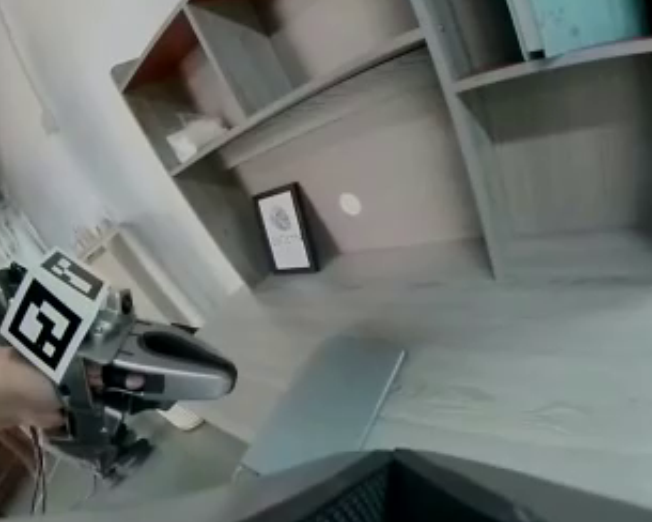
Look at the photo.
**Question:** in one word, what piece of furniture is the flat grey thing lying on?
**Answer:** desk

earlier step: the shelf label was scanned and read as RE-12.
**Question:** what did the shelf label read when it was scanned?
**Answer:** the shelf label read RE-12.

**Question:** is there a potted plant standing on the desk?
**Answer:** no, there's no potted plant on the desk.

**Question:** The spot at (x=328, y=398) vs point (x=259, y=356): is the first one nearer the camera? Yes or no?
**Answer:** yes

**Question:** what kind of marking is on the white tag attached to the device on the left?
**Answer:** it has a black and white square pattern, like a fiducial marker.

